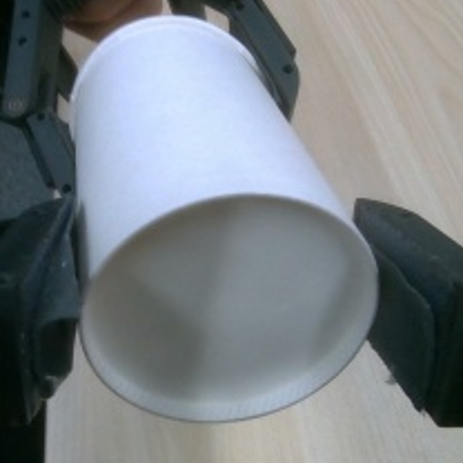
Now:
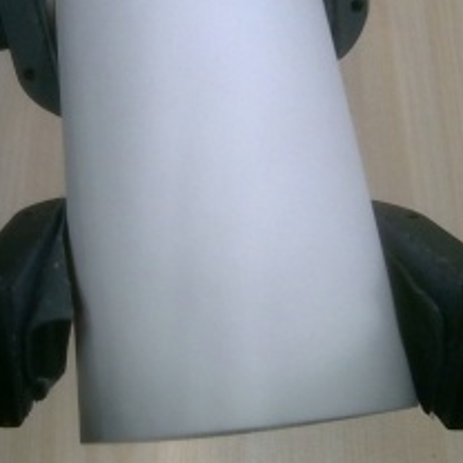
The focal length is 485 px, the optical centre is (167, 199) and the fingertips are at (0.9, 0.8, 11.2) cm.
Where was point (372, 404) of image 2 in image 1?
[260, 350]
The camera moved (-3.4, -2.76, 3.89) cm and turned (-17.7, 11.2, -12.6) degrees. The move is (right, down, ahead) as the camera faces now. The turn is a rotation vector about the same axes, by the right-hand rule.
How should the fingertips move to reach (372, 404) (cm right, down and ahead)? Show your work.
In image 1: (260, 350)
Lens distortion: small
Corrected for the turn = (260, 350) rotated by (17.7, -11.2, 12.6) degrees = (145, 201)
Shift in x = 145 − 372 = -227 px
Pixels from centre = 145 − 167 = -22 px
Depth = (focal length × move right − pixels from centre × move ahead) ÷ shift = (485 × (-3.4) − (-22) × 3.89) ÷ (-227) = (-1649 − (-85.58)) ÷ (-227) = -1563.42 ÷ (-227) = 6.9 cm
Right of the camera = (x − centre x) × depth ÷ focal length = (372 − 167) × 6.9 ÷ 485 = 2.9 cm
Down from the camera = (y − centre y) × depth ÷ focal length = (404 − 199) × 6.9 ÷ 485 = 2.9 cm
Offset = (right, down, depth) − fingertips = (2.9, 2.9, 6.9) − (0.9, 0.8, 11.2) = (2.0, 2.1, -4.3) cm
Between the fingers? maybe
